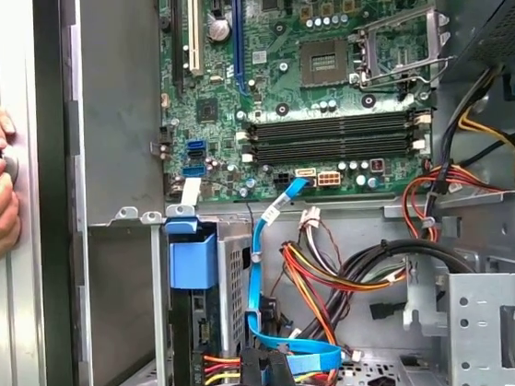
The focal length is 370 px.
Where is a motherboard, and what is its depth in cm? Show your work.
Position in the image: (271, 103)
Edge pixels: (161, 100), (430, 100)
Span in the image = 430 - 161 = 269 px
Physical span: about 24.2 cm
Depth = focal length * physical span / span in the image = 370 * 24.2 / 269 = 33.3 cm
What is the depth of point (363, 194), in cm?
32.6
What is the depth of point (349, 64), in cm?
31.6
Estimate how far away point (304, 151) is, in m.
0.323
